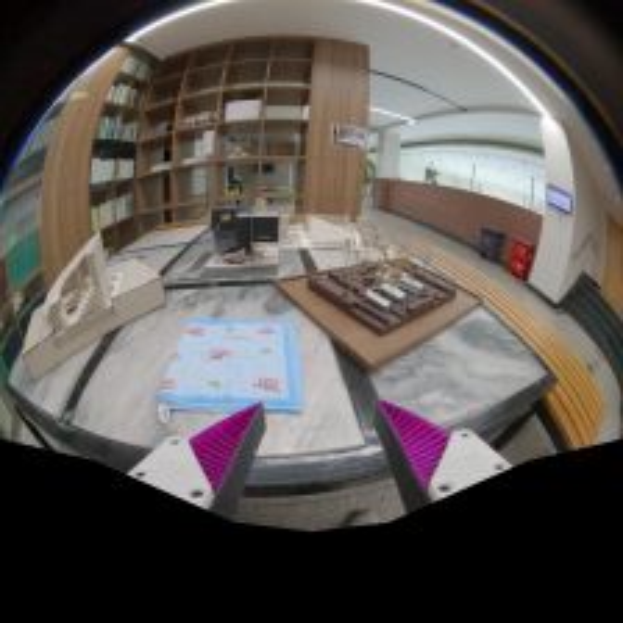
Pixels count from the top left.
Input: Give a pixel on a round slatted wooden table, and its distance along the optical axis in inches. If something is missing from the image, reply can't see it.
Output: can't see it
Input: Locate a light blue towel and estimate the distance from the camera (inches). If something is missing from the image, reply can't see it.
Output: column 235, row 362, 17.4 inches
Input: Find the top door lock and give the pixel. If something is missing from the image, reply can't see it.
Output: can't see it
Input: Can you tell me whether the grey marbled table at column 140, row 396 or point column 162, row 187 is closer to the camera? If something is missing from the image, reply can't see it.
Output: the grey marbled table at column 140, row 396
